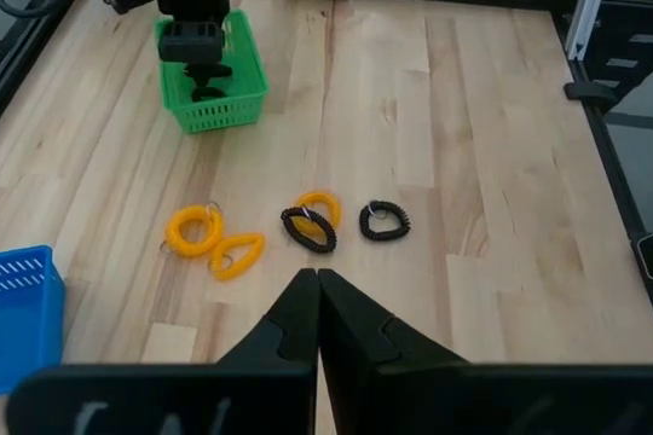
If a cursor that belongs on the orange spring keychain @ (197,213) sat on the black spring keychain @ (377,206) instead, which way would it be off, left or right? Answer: right
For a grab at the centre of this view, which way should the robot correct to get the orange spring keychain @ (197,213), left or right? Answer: left
